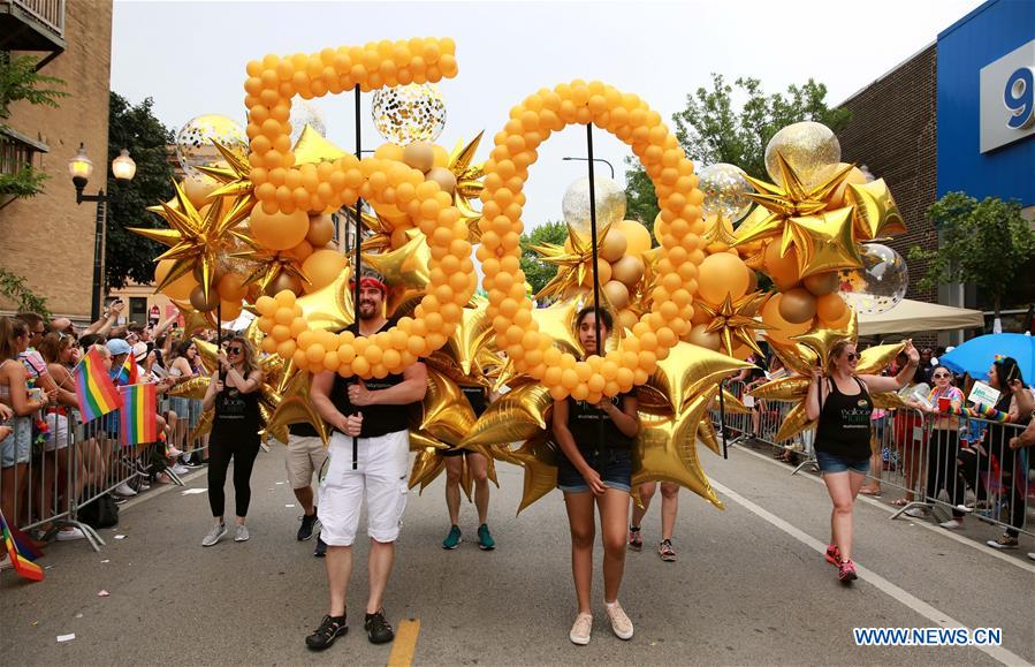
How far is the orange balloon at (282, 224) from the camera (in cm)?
445.3
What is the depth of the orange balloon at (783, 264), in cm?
507.8
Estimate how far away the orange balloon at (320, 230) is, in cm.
478.1
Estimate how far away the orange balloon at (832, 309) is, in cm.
511.3
